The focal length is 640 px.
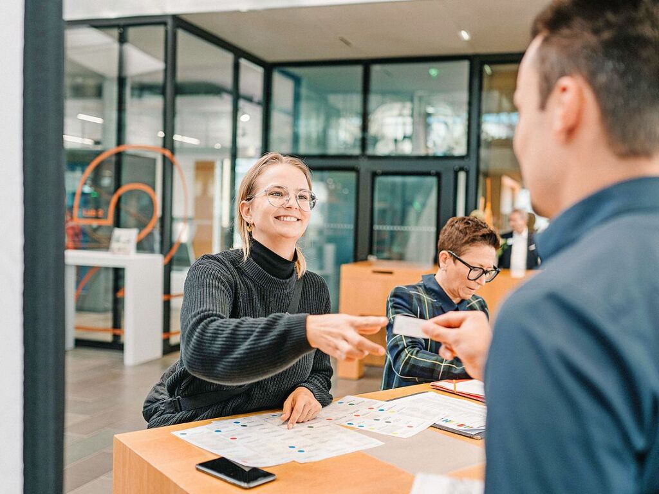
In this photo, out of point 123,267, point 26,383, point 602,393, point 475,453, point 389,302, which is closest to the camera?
point 602,393

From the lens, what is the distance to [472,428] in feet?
6.19

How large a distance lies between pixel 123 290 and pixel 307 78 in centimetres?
403

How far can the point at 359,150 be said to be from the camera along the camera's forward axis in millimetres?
8711

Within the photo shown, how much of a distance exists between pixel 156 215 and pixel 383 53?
3.66 m

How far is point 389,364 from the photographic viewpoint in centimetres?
271

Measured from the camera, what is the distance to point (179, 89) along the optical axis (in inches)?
289

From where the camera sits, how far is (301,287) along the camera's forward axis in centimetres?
225

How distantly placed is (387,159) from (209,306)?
708cm

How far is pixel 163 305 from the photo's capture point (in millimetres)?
7035

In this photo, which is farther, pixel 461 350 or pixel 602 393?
pixel 461 350

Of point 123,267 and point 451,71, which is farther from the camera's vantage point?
point 451,71

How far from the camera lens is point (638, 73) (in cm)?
78

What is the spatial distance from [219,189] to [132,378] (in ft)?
9.96

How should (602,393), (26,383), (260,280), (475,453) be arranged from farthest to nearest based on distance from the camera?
(260,280), (475,453), (26,383), (602,393)

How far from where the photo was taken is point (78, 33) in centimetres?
740

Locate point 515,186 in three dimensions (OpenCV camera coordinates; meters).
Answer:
(2.38, -0.78, 8.19)

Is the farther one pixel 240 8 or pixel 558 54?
pixel 240 8

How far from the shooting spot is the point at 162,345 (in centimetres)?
696

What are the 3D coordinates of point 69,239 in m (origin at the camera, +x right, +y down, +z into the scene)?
(-2.91, -0.08, 7.14)

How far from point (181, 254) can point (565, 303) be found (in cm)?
703

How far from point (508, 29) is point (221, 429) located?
657 centimetres

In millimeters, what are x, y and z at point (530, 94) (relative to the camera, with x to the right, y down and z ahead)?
(275, -208, 873)
